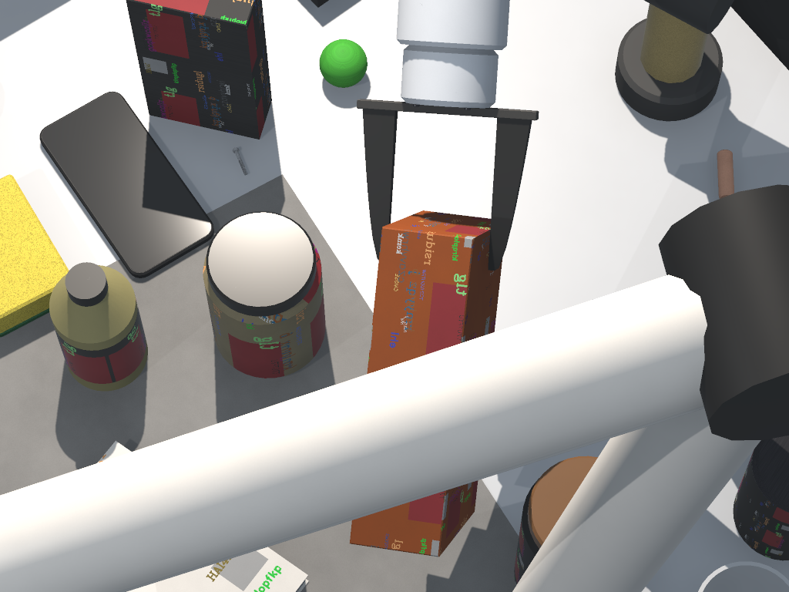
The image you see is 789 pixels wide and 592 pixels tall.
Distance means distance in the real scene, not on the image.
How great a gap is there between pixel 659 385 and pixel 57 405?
0.841 m

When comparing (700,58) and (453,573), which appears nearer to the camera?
(453,573)

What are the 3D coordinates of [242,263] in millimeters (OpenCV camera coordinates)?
(-112, -24, 1670)

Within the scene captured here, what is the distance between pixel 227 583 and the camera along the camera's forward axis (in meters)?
1.683

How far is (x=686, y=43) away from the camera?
70.37 inches

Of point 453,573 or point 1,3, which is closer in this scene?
point 453,573

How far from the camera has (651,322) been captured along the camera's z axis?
1011 mm

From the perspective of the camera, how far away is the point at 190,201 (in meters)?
1.826

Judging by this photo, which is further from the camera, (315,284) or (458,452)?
(315,284)

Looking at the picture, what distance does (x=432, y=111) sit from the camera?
4.910 ft

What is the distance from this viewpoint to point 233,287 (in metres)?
1.662

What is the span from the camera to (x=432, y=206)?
1.834m

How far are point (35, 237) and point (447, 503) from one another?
1.588ft

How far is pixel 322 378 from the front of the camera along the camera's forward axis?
176.9 centimetres

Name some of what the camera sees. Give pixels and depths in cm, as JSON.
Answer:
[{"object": "jar", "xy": [265, 294], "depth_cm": 165.9}, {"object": "bottle", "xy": [99, 327], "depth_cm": 167.6}]

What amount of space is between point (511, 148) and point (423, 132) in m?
0.378

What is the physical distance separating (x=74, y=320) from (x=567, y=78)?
478 mm

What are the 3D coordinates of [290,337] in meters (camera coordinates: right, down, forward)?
(-0.078, 0.031, 1.703)
